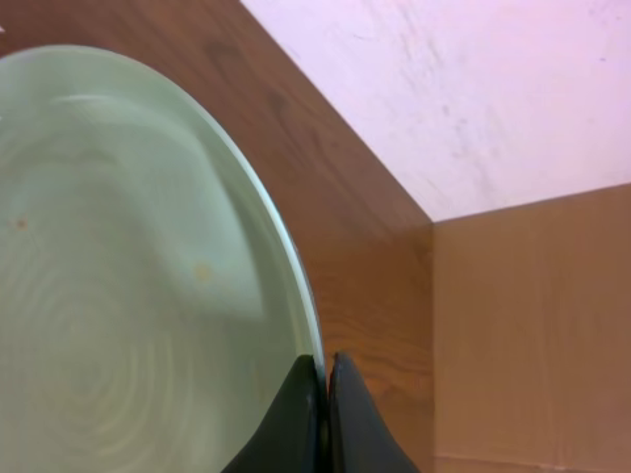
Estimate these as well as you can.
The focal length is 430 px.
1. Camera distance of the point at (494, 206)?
around 79.1 centimetres
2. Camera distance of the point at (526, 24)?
around 46.8 centimetres
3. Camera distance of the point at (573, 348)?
around 63.5 centimetres
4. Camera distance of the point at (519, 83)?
around 54.0 centimetres
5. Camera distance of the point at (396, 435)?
around 57.1 centimetres
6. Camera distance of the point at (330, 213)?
around 54.1 centimetres
